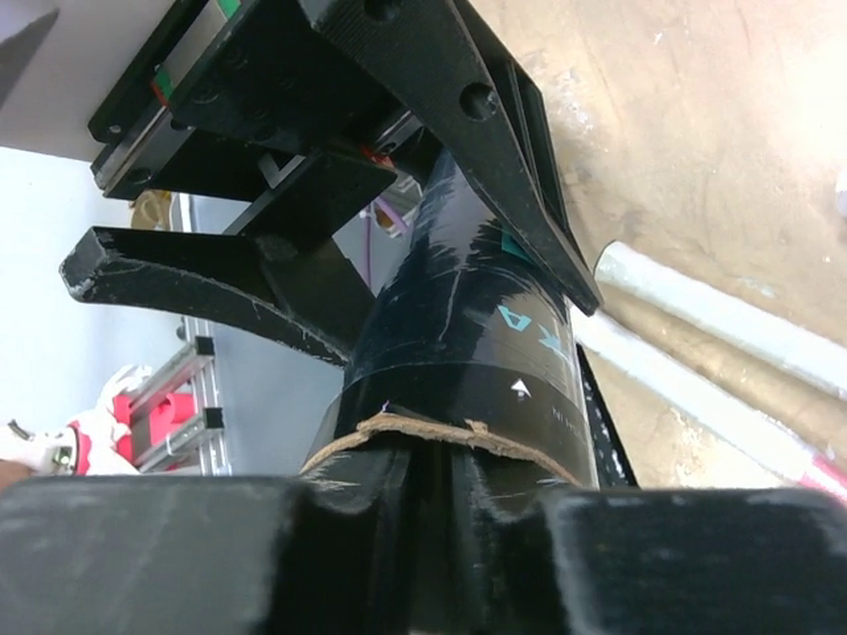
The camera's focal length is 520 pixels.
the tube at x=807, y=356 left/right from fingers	right by 0.201 metres
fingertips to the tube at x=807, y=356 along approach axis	0.082 metres
